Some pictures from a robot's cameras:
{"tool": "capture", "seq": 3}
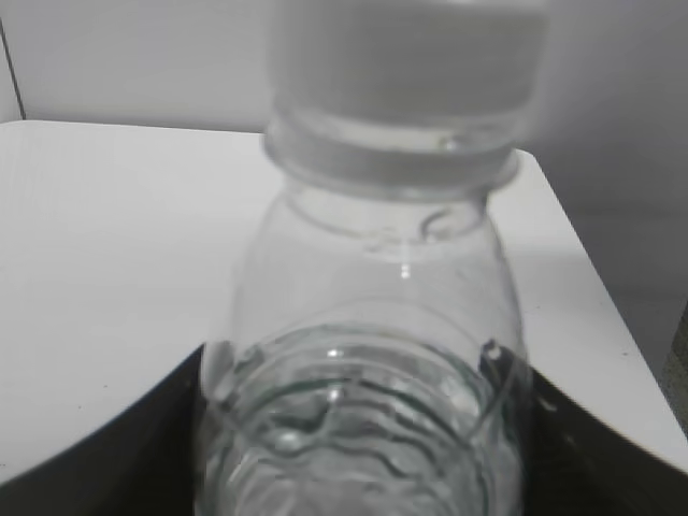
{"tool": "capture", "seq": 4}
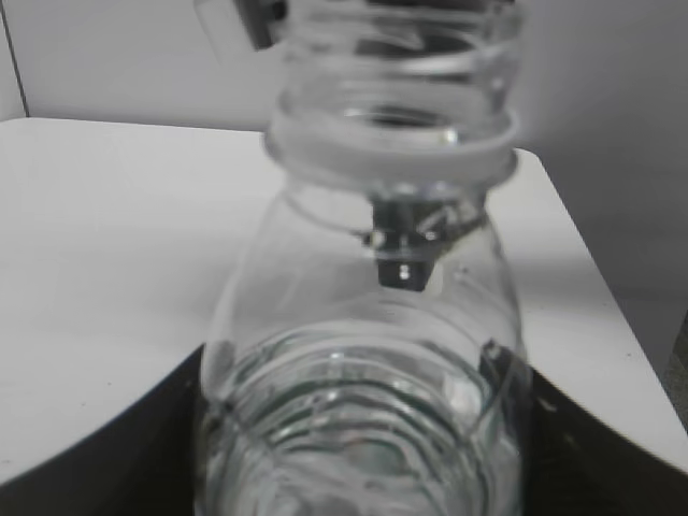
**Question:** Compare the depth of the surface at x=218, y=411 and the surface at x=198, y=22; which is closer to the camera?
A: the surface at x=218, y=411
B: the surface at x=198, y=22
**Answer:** A

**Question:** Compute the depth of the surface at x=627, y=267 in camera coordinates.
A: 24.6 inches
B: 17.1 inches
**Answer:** A

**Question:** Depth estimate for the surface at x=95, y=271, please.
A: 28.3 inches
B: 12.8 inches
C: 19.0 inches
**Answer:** B

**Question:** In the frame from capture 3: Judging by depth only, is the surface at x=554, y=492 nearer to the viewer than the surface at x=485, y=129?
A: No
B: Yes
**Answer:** B

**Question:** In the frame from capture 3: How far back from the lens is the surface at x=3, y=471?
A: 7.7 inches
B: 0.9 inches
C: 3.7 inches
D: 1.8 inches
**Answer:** A

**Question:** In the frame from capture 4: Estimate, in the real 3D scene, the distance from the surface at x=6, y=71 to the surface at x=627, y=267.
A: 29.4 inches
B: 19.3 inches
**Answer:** A

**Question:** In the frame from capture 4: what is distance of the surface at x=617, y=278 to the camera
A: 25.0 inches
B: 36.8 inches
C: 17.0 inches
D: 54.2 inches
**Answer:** A

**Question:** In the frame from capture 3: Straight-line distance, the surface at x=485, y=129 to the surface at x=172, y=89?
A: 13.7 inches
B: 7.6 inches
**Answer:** A

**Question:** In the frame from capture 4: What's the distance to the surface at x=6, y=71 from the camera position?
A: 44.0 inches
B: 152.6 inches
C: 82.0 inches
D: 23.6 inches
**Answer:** D

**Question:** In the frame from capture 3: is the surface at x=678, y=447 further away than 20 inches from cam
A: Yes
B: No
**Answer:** B

